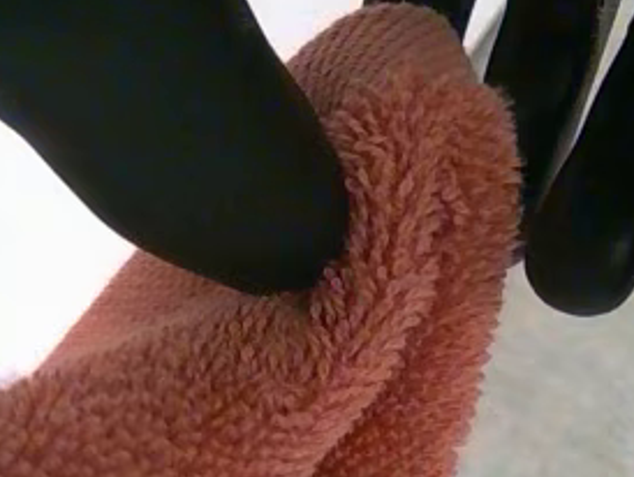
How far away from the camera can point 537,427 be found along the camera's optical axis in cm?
78.8

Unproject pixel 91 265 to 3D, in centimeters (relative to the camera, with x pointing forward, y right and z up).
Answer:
(86.5, -20.1, -2.6)

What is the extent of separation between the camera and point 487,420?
2.704 ft

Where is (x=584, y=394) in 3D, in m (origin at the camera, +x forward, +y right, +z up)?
(0.770, 0.234, -0.136)

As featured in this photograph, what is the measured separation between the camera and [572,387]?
2.559 feet

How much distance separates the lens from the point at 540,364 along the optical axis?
31.92 inches

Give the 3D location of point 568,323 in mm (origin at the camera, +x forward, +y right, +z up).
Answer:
(808, 229, -76)

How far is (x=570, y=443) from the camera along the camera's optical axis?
0.76 meters

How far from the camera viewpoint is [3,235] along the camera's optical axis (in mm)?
808

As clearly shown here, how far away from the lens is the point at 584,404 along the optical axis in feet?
2.52

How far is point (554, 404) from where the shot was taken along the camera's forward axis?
2.580ft

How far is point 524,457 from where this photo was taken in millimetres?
786
